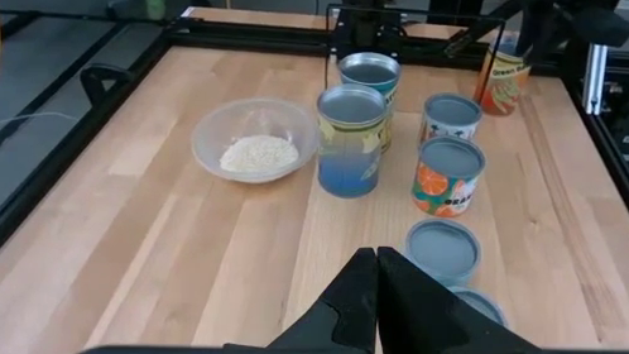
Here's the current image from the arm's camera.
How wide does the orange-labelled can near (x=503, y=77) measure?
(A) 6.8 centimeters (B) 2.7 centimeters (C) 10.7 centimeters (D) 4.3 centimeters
A
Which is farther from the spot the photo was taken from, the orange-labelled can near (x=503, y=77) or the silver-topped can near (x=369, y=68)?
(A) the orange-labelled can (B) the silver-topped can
A
